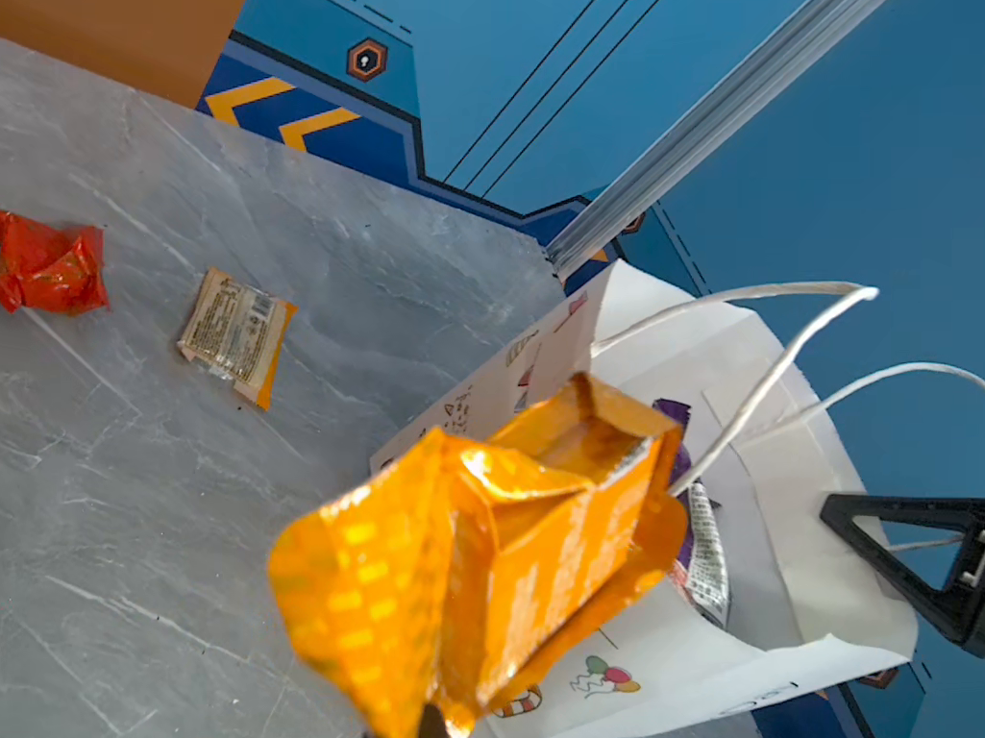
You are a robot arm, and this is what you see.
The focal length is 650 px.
what's the camera-frame offset from the red packet at (48, 267) to the small tan packet at (233, 334) (left/right, up/down, forward/back)? (in meters) Round it. Use signs: + is right and down and forward.
(0.09, 0.03, 0.09)
If the fingers spread to 0.09 metres, is the small tan packet at (233, 334) too wide for them? (Y/N)
N
